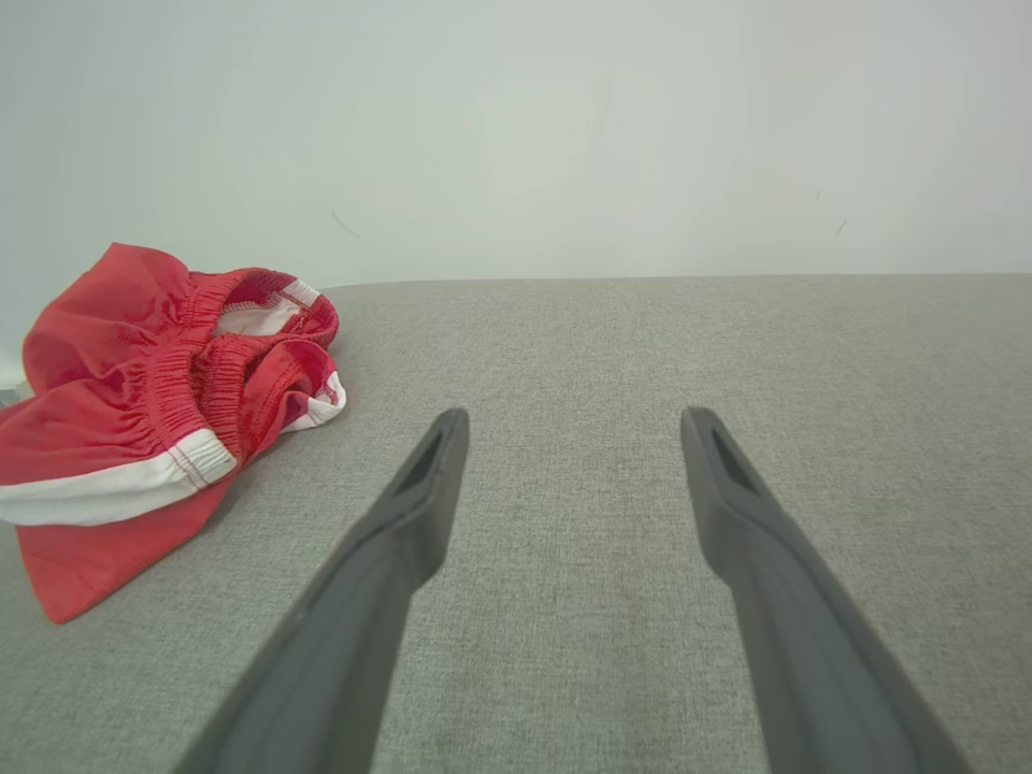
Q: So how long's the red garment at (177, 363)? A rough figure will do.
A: 203 mm
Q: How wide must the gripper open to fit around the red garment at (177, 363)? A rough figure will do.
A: 119 mm
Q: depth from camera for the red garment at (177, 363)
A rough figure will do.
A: 245 mm
